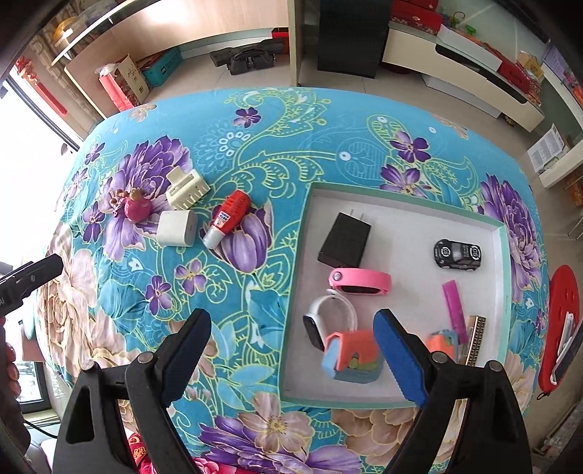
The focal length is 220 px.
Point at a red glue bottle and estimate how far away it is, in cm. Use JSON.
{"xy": [230, 217], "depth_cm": 24.2}
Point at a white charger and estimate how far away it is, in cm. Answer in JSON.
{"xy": [177, 228], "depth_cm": 23.2}
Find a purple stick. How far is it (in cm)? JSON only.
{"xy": [454, 306], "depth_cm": 20.4}
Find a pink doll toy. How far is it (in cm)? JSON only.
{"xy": [135, 206], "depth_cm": 23.6}
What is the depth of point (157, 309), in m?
0.231
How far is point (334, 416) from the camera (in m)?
0.193
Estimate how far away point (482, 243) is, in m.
0.229
